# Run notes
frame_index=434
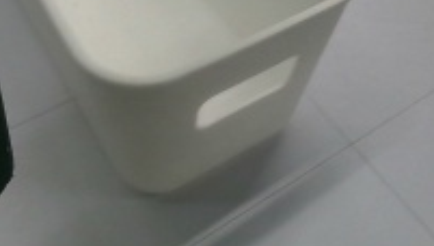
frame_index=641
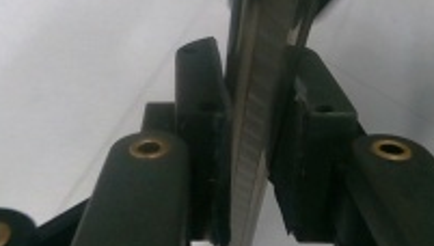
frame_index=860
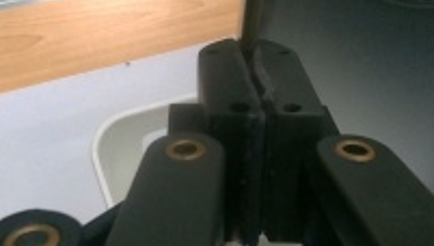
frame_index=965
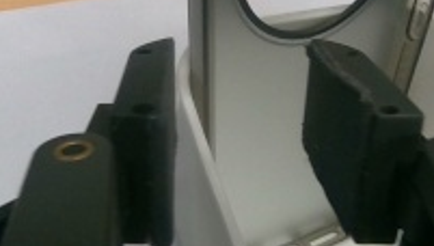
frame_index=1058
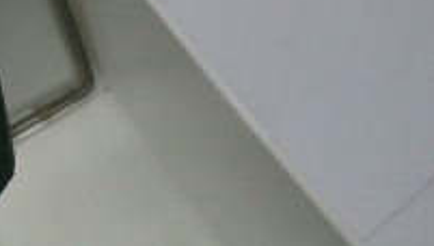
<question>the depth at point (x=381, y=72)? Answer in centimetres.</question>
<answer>I'd say 29.2 cm.</answer>
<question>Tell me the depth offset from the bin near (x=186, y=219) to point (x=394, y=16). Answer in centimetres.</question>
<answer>10.0 cm, approximately.</answer>
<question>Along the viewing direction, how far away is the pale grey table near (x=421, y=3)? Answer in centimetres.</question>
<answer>Its depth is about 33.3 cm.</answer>
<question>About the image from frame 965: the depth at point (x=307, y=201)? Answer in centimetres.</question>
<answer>Looks like 19.6 cm.</answer>
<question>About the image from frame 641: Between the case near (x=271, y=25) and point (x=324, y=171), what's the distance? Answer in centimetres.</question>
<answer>Somewhere around 2.8 cm.</answer>
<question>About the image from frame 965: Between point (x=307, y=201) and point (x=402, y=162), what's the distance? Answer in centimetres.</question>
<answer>Around 11.6 cm, point to point.</answer>
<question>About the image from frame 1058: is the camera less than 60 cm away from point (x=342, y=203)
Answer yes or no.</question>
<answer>yes</answer>
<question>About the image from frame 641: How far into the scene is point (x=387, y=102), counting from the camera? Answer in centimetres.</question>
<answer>Somewhere near 32.4 cm.</answer>
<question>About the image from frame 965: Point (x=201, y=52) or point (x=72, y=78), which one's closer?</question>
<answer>That would be point (x=201, y=52).</answer>
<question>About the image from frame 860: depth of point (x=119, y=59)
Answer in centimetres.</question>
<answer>37.9 cm.</answer>
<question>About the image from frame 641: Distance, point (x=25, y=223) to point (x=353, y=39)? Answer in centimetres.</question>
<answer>Best guess: 31.8 cm.</answer>
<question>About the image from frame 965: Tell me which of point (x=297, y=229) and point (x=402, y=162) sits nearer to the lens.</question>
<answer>The closer one is point (x=402, y=162).</answer>
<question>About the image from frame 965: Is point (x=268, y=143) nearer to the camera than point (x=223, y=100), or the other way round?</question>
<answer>It looks like point (x=223, y=100) is nearer.</answer>
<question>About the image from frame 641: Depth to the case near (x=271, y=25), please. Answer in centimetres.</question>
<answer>Roughly 8.1 cm.</answer>
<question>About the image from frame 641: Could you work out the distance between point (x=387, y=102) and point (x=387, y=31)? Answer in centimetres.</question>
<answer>It's about 7.2 cm.</answer>
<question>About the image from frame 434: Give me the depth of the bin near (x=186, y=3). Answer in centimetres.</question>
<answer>Its depth is about 26.1 cm.</answer>
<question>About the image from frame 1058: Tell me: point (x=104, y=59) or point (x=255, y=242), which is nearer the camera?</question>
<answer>Point (x=255, y=242), it seems.</answer>
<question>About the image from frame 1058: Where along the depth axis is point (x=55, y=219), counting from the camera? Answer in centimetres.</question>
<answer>Approximately 21.3 cm.</answer>
